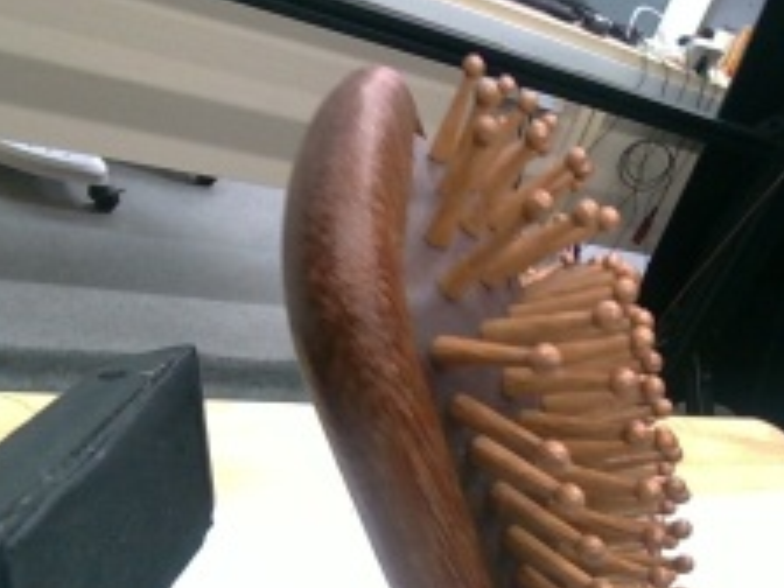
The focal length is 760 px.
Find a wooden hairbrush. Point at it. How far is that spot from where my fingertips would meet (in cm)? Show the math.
Where the fingertips would meet: at (542, 379), depth ≈ 11.4 cm
Wooden hairbrush: at (530, 421), depth ≈ 7.4 cm
Ahead = object depth − fingertip depth = 7.4 − 11.4 = -4.0 cm
Right of the fingertips ≈ -0.4 cm
Down from the fingertips ≈ 0.2 cm
Distance = √(ahead² + right² + down²) = √((-4.0)² + (-0.4)² + 0.2²) = 4.0 cm
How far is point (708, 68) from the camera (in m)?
1.545
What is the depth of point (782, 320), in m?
1.462
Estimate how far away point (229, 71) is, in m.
1.201
